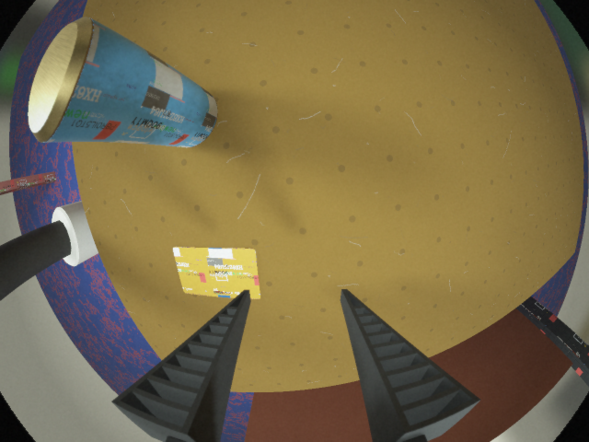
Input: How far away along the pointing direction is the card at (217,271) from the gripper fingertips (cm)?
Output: Roughly 4.5 cm
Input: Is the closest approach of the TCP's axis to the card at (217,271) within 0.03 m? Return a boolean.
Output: False
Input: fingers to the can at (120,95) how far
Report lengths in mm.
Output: Roughly 153 mm
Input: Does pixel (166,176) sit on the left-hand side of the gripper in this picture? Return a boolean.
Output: True
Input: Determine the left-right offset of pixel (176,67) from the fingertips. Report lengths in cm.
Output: Left 11.1 cm
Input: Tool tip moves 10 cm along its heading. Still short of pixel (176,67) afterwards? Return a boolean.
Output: False
